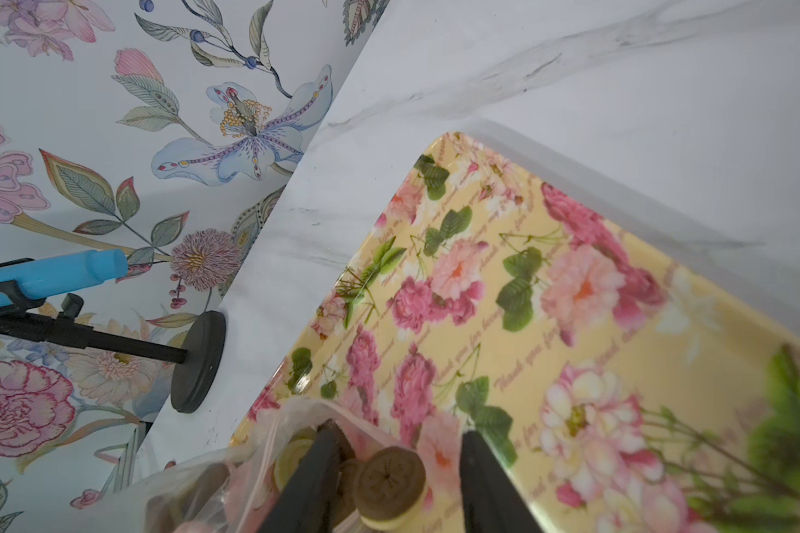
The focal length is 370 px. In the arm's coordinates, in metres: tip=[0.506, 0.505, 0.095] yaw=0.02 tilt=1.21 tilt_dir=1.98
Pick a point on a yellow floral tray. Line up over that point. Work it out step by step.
Yellow floral tray: at (714, 463)
Spot straight below the gripper: (527, 473)
Gap right in the image ≈ 0.056 m
Gap up in the image ≈ 0.000 m
Image right, in the arm's axes = (cos(yaw), sin(yaw)) = (cos(0.02), sin(0.02)) = (1.000, 0.020)
Image up, in the arm's axes = (-sin(yaw), cos(yaw)) = (-0.020, 1.000)
Move = gap right × image right + gap up × image up = 0.056 × (1.000, 0.020) + 0.000 × (-0.020, 1.000) = (0.056, 0.001) m
Target = tip + move = (0.506, 0.505) + (0.056, 0.001) = (0.562, 0.506) m
Length of the move = √(0.056² + 0.001²) = 0.056 m
Lined up before the move (within 0.02 m)? 0.056 ≥ 0.02, so no
